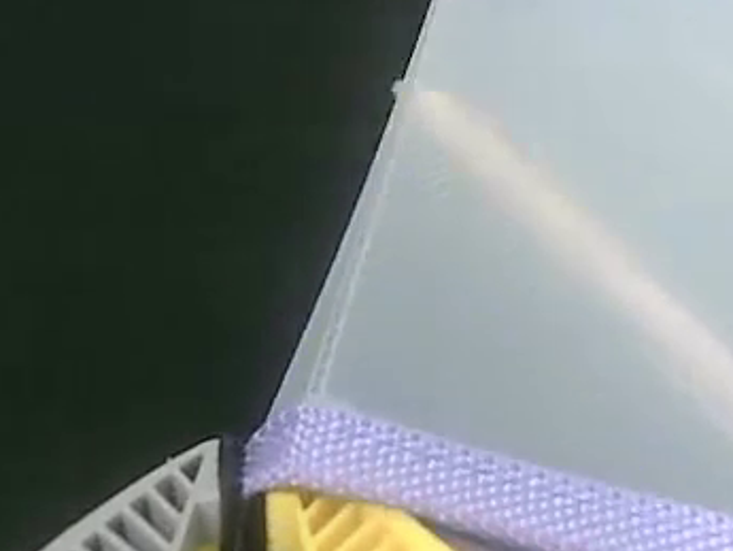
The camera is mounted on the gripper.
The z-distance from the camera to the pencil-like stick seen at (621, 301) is 21.2 cm.
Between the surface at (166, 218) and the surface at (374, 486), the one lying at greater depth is the surface at (166, 218).
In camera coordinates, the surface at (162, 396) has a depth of 18.8 cm.
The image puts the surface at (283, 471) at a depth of 11.7 cm.
